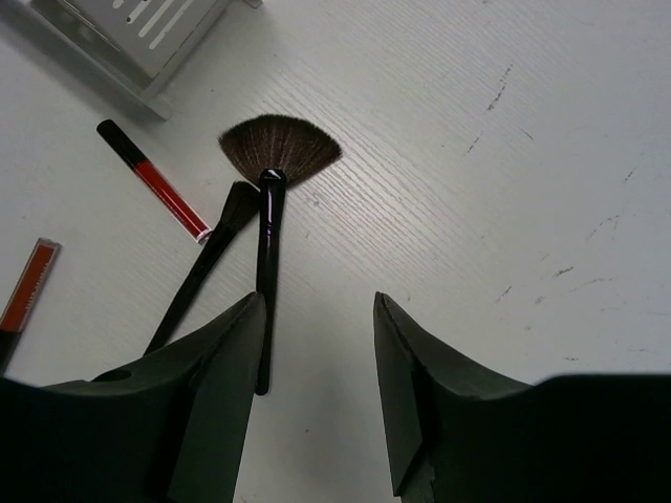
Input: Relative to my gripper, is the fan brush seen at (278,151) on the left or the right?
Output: left
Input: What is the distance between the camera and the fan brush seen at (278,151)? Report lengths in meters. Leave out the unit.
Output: 0.278
